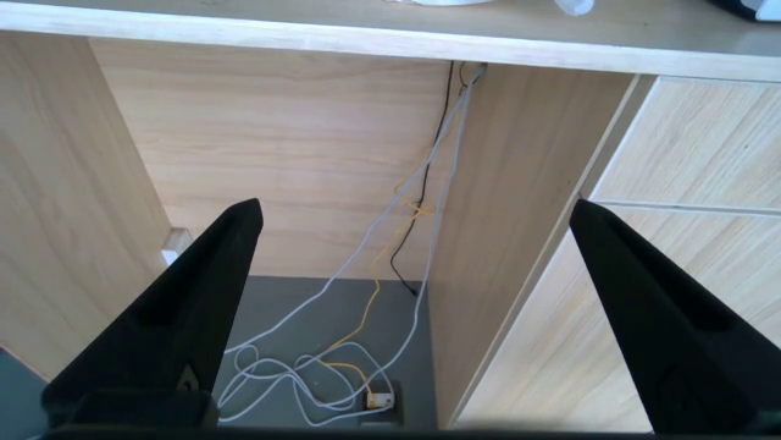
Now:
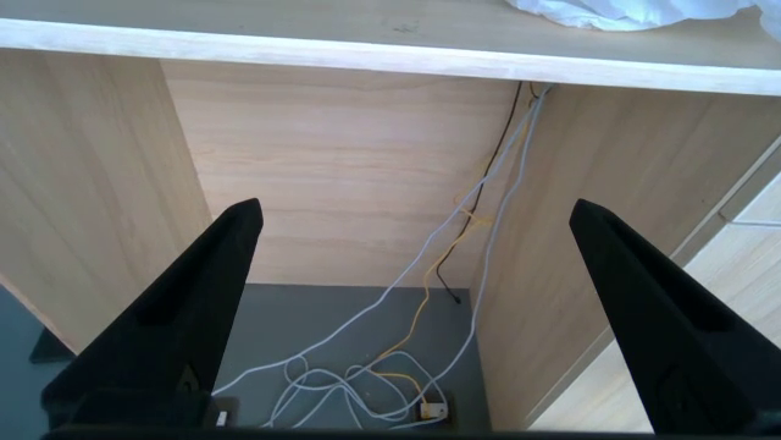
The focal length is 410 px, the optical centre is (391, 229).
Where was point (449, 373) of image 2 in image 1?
[396, 363]
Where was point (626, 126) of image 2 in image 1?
[526, 111]
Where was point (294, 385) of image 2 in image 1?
[243, 374]
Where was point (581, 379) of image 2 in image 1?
[494, 366]
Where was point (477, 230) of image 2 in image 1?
[427, 221]
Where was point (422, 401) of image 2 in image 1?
[368, 391]
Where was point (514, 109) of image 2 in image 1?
[448, 97]
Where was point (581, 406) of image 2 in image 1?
[504, 394]
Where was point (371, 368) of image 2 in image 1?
[321, 358]
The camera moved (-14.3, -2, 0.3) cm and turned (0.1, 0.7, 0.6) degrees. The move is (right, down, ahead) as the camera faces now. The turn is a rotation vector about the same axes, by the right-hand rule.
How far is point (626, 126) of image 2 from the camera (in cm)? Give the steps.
Match in image 1: (526, 111)
Lens distortion: small
Without the rotation = (526, 111) rotated by (-0.1, -0.7, -0.6) degrees = (519, 111)
Disparity in x = 519 − 626 = -107 px
Pixels from centre = 519 − 391 = 128 px
Depth = (focal length × move right − pixels from centre × move ahead) ÷ disparity = (410 × (-14.3) − 128 × 0.3) ÷ (-107) = (-5863 − 38.4) ÷ (-107) = -5901.4 ÷ (-107) = 55.2 cm
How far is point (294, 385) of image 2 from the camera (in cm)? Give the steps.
Match in image 1: (243, 374)
Lens distortion: small
Without the rotation = (243, 374) rotated by (-0.1, -0.7, -0.6) degrees = (239, 377)
Disparity in x = 239 − 294 = -55 px
Pixels from centre = 239 − 391 = -152 px
Depth = (focal length × move right − pixels from centre × move ahead) ÷ disparity = (410 × (-14.3) − (-152) × 0.3) ÷ (-55) = (-5863 − (-45.6)) ÷ (-55) = -5817.4 ÷ (-55) = 105.8 cm
